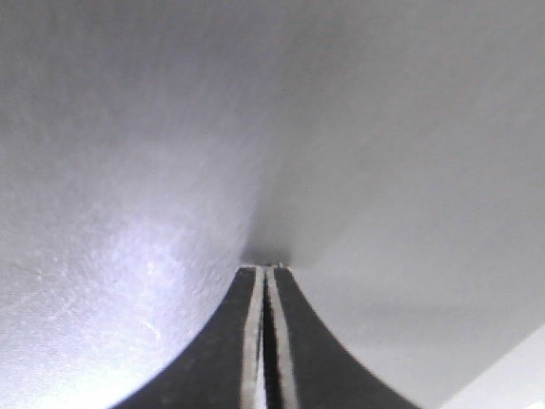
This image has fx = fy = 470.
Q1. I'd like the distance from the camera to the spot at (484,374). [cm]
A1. 21.6 centimetres.

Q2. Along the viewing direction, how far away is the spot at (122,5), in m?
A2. 0.071 metres.

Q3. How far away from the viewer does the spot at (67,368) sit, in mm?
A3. 146 millimetres.

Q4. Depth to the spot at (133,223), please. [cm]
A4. 10.3 centimetres.

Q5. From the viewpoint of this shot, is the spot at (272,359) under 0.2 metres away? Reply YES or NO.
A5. YES.

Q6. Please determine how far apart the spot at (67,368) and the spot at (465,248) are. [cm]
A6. 12.3 centimetres.

